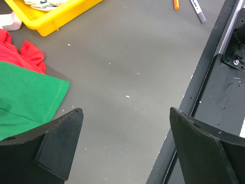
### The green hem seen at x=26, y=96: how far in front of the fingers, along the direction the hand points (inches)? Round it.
About 3 inches.

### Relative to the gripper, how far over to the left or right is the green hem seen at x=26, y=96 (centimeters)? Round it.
17 centimeters left.

